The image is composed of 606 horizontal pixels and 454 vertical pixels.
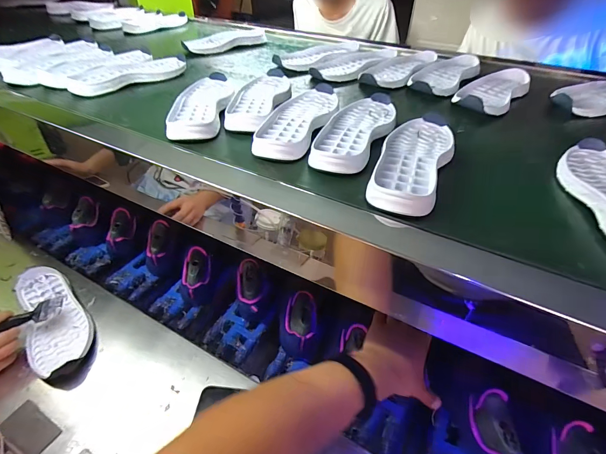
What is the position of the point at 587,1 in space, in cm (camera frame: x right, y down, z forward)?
(82.7, -65.3, 97.9)

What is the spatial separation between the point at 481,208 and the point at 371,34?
55.39 inches

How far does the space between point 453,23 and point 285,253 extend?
1.653 m

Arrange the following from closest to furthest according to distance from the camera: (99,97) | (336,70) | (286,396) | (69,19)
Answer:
(286,396), (99,97), (336,70), (69,19)

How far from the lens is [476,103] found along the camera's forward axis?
52.6 cm

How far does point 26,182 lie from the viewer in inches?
34.46

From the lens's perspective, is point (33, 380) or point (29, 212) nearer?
point (33, 380)

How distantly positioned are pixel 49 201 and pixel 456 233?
0.976 meters

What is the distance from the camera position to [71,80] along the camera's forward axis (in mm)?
603

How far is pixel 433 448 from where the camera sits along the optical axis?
524 mm

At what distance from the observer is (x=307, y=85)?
2.179ft

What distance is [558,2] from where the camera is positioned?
3.295ft

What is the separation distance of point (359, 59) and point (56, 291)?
805 mm

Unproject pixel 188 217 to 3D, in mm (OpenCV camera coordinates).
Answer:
(-284, -24, 835)

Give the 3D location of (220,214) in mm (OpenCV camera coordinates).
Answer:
(-271, -41, 1110)

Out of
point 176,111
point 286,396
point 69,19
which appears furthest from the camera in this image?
point 69,19

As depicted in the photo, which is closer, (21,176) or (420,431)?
(420,431)

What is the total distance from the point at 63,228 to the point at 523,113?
3.563ft

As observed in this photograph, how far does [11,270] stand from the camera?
0.785 m

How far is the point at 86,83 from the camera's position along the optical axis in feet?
1.968

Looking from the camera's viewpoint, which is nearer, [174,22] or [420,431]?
[420,431]

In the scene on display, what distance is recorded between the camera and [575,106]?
571 mm

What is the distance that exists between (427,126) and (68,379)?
2.328ft
